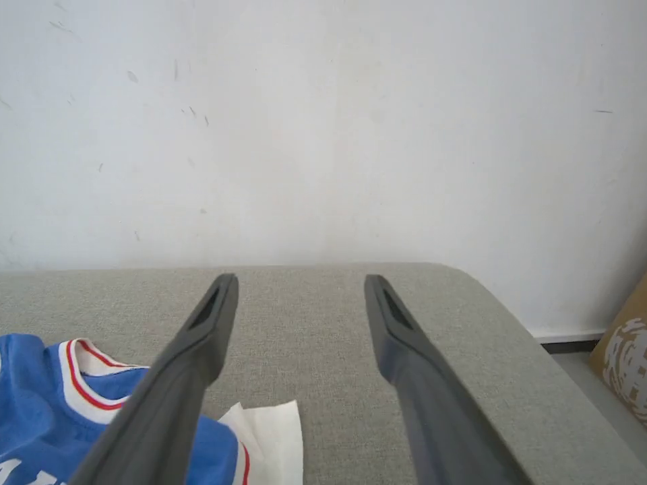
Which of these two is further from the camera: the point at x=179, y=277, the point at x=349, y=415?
The point at x=179, y=277
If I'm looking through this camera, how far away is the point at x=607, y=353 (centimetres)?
~79.3 centimetres
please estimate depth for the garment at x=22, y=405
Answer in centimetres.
~24.2 centimetres
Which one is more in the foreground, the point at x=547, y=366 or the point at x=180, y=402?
The point at x=180, y=402
